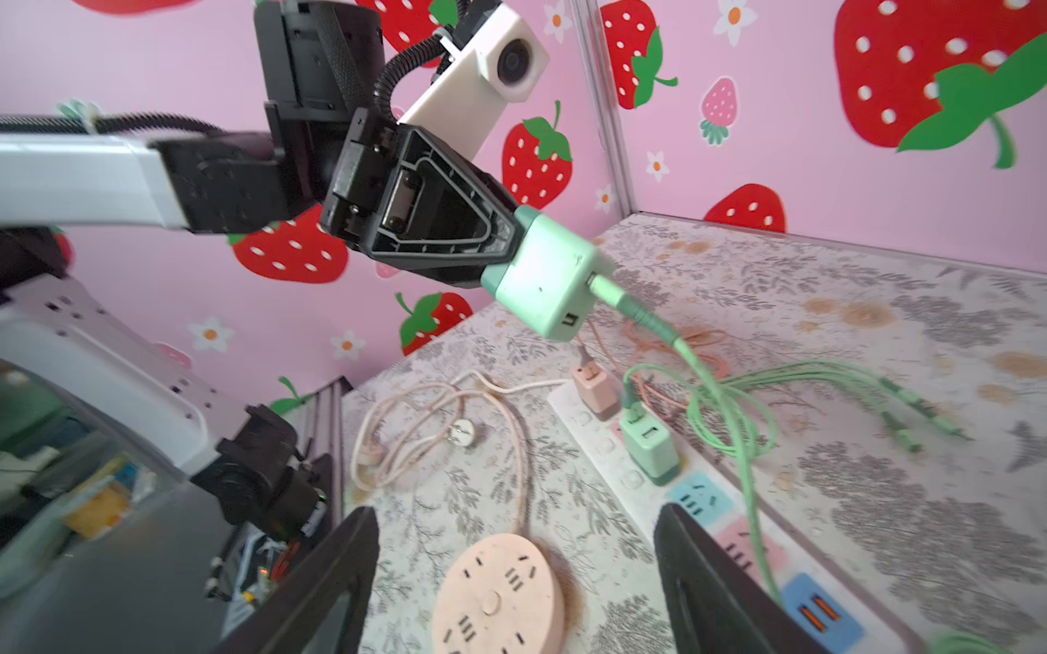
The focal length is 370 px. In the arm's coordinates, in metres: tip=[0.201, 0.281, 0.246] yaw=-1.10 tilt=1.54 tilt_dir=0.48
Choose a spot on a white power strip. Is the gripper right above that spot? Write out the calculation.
White power strip: pixel (830, 605)
Spot straight below the gripper: below the image
Error right in the image ~ 0.124 m
Error up in the image ~ 0.049 m
Image right, in the arm's axes = (cos(yaw), sin(yaw)) = (cos(-1.10), sin(-1.10)) = (0.454, -0.891)
Image up, in the arm's axes = (-sin(yaw), cos(yaw)) = (0.891, 0.454)
Move = error right * image right + error up * image up = 0.124 * (0.454, -0.891) + 0.049 * (0.891, 0.454) = (0.100, -0.088) m
New position = tip + move = (0.201, 0.281) + (0.100, -0.088) = (0.301, 0.193) m
Length of the move = sqrt(0.100**2 + (-0.088)**2) = 0.133 m
Lined up (within 0.02 m)? 0.133 >= 0.02, so no
